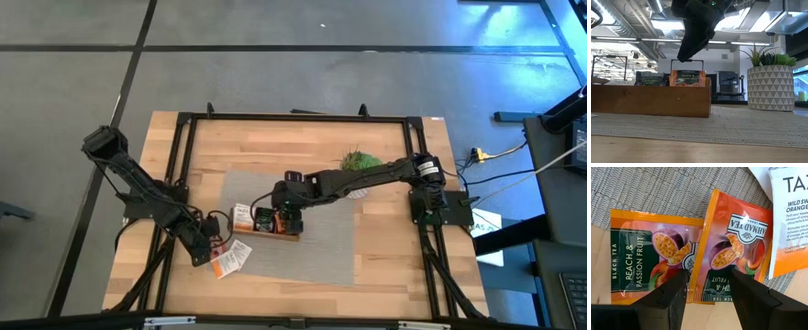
1. Is 130 millimetres more than the distance from the fingertips to the white orange-tea sachet at (804,217)?
[1] Yes [2] No
1
